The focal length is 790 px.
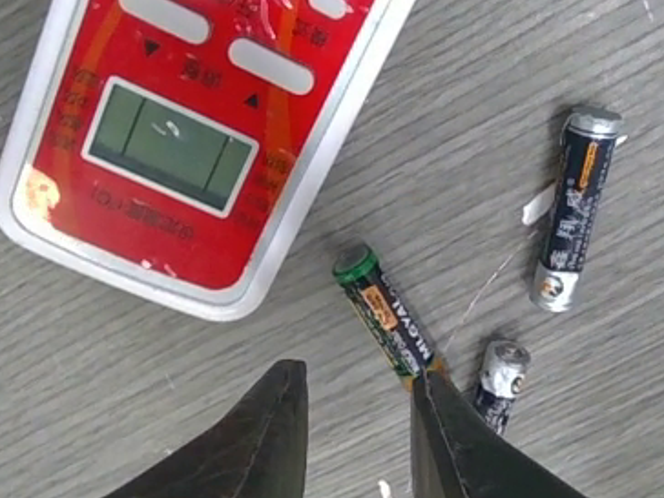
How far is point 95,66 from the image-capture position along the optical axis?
137 millimetres

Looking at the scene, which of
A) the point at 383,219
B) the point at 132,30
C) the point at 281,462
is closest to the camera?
the point at 281,462

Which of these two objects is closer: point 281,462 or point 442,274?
point 281,462

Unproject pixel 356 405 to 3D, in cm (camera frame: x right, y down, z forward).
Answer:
(0.6, 3.7, 18.5)

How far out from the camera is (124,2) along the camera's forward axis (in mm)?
132

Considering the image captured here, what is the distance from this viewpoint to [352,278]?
0.162 meters

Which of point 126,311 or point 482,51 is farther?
point 126,311

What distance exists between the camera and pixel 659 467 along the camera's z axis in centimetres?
19.5

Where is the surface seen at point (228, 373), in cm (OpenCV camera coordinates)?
(-2.3, 2.8, 18.0)

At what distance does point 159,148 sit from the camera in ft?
0.466

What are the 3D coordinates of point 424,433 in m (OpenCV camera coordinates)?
(0.014, 0.027, 0.114)

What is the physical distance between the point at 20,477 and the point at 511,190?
0.134 meters

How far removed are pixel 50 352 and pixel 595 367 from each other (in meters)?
0.125

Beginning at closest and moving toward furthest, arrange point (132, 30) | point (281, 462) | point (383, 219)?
1. point (281, 462)
2. point (132, 30)
3. point (383, 219)

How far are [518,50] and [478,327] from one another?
0.061 meters

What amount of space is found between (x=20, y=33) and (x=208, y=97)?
1.58 inches

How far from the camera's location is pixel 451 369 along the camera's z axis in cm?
18.1

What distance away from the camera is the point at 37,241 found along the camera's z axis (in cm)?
14.9

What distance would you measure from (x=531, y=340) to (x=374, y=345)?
0.119ft

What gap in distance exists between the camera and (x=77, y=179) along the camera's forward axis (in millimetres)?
144

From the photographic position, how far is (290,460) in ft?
0.411

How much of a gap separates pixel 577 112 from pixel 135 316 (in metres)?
0.102
